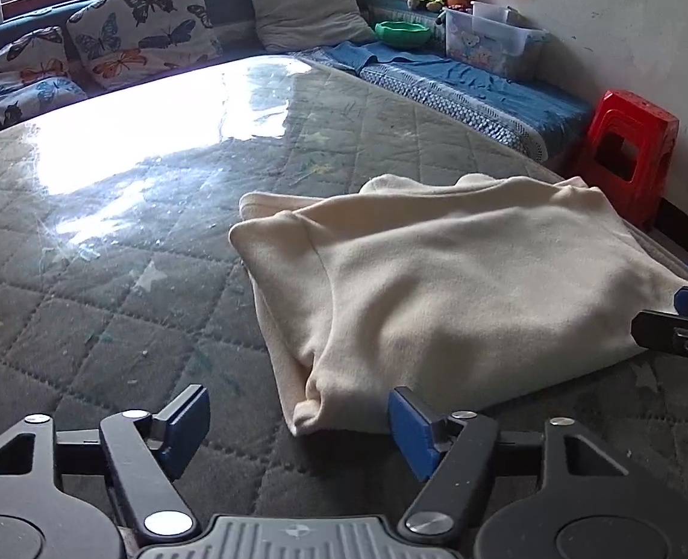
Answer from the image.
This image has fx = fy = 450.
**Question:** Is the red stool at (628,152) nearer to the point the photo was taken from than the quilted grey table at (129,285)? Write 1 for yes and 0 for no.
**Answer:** 0

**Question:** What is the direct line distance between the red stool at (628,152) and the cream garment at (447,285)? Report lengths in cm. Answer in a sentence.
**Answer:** That's roughly 162.8 centimeters.

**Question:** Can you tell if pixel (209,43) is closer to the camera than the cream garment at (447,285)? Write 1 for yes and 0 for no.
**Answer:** 0

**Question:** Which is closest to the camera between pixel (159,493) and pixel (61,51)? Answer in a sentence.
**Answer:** The closer one is pixel (159,493).

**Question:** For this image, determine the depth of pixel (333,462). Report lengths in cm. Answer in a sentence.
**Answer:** It's about 16.5 centimeters away.

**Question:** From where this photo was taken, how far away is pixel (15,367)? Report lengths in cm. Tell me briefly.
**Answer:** Roughly 17.6 centimeters.

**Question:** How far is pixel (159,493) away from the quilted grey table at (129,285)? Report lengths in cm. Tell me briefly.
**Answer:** approx 18.4 centimeters

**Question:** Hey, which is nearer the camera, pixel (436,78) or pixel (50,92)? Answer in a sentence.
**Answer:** Pretty sure it's pixel (50,92).

